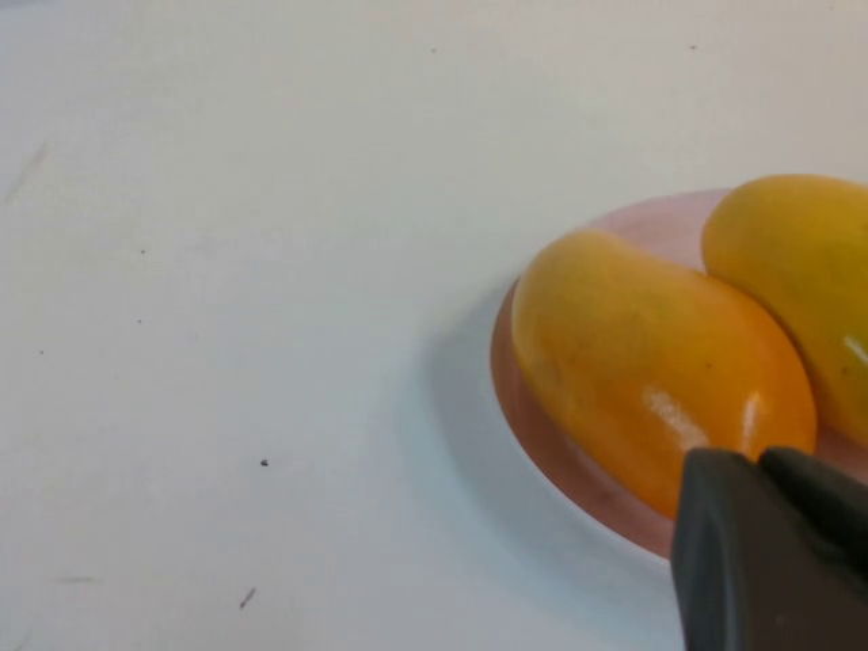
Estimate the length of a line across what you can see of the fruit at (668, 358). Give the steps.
True span ≈ 6.3 cm
Endpoints: (581, 446), (735, 292)
Span in pixels = √((735 − 581)² + (446 − 292)²) = 218 px
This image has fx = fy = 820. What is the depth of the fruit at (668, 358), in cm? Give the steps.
Depth = focal length × true span / span in pixels = 820 × 6.3 / 218 = 23.7 cm
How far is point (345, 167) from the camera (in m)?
0.426
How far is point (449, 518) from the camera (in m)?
0.259
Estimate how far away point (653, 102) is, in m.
0.432
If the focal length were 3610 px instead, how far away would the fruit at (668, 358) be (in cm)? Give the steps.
Depth = focal length × true span / span in pixels = 3610 × 6.3 / 218 = 104.3 cm
